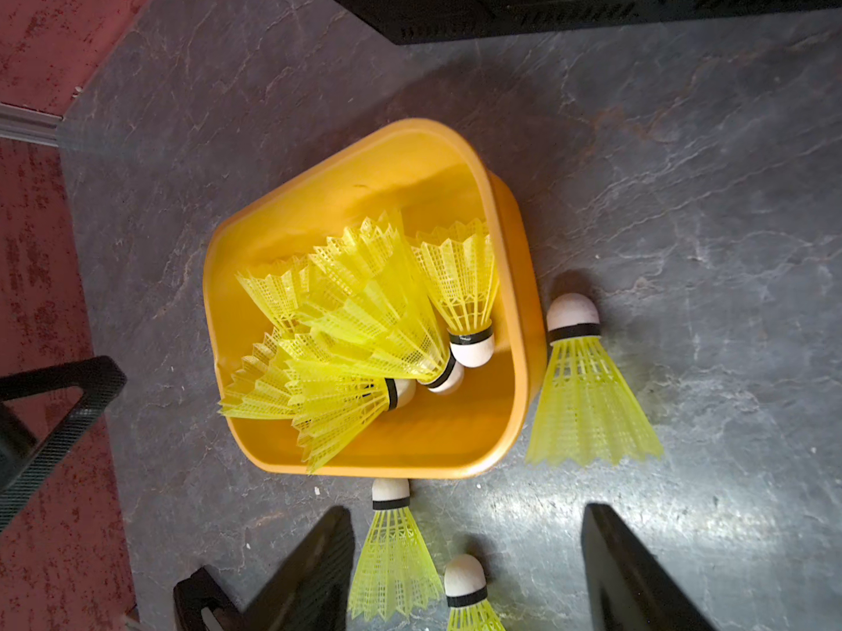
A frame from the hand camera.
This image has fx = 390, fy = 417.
> Sweeping left in the camera image, does the gripper travel toward or away from the shuttlecock at (x=591, y=422)?
away from
> Of the two sideways gaps around the shuttlecock at (x=591, y=422), is the gap to the left border the smaller one?
no
